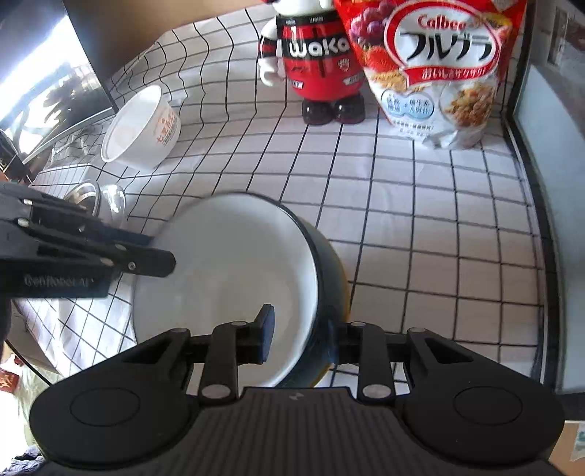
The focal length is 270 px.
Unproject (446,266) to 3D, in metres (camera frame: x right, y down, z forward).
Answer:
(0.139, 0.018, 0.228)

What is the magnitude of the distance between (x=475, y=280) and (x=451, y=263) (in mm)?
30

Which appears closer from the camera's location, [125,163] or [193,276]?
[193,276]

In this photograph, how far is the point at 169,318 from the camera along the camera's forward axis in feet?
0.504

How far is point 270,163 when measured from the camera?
336 mm

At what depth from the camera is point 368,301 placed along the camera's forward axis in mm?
232

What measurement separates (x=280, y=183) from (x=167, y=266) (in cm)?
19.3

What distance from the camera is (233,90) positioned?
0.380 metres

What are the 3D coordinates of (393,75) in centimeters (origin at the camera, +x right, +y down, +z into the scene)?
(10.0, -17.9, 23.2)

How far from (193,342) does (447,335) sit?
20.5 cm

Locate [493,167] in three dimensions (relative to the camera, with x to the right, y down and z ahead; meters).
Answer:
(0.239, -0.098, 0.262)

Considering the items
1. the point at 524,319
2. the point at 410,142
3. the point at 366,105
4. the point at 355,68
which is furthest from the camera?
the point at 366,105

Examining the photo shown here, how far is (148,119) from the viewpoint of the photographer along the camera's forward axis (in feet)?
1.042

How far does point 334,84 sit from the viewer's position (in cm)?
27.7

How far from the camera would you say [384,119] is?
1.094 ft

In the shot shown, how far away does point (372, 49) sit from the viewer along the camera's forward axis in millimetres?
217

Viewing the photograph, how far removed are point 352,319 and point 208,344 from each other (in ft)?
0.551

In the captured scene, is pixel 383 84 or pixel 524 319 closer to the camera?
pixel 524 319

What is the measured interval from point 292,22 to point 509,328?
37.1cm

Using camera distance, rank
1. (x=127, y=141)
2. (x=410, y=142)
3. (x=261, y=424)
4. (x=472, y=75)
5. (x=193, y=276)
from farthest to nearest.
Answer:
(x=127, y=141), (x=410, y=142), (x=472, y=75), (x=193, y=276), (x=261, y=424)

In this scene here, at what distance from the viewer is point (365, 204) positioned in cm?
27.8

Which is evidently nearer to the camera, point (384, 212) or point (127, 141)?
point (384, 212)

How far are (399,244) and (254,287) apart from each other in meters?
0.161
